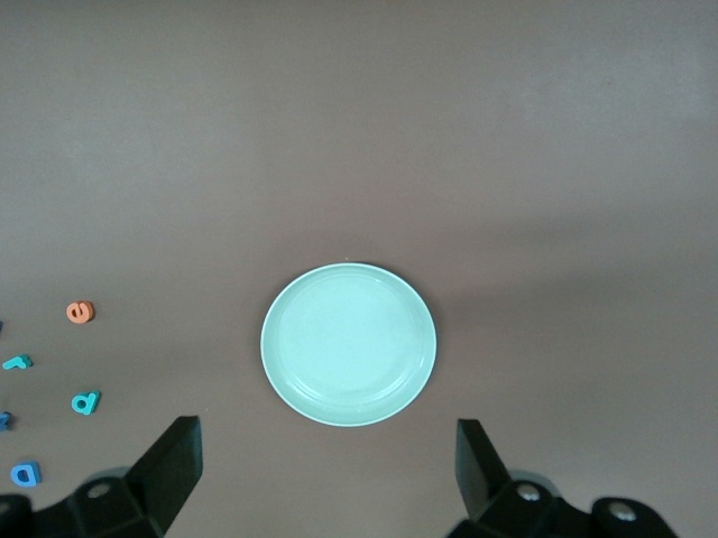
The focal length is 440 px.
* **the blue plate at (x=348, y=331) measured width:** 19.8cm.
